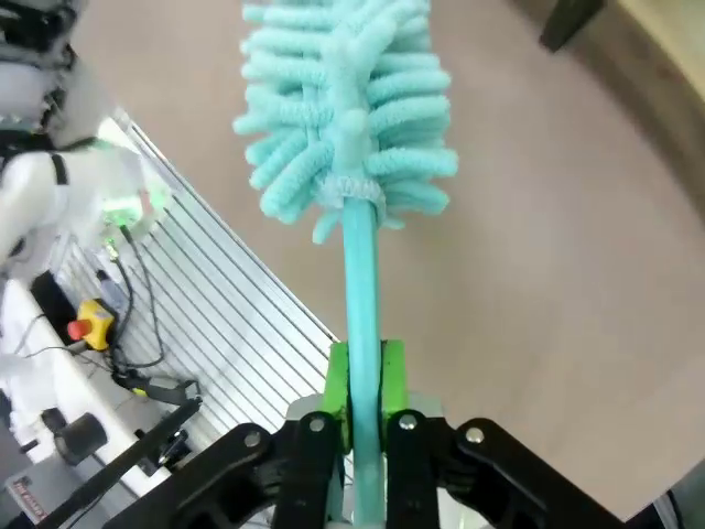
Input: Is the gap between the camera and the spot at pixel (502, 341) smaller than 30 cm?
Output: No
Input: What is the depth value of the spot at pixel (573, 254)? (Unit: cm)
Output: 37.7
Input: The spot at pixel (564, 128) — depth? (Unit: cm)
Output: 35.4
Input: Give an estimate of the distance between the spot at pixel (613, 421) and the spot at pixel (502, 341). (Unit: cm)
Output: 19.2
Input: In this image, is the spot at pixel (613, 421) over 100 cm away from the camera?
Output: No
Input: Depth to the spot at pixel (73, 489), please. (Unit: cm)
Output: 69.6
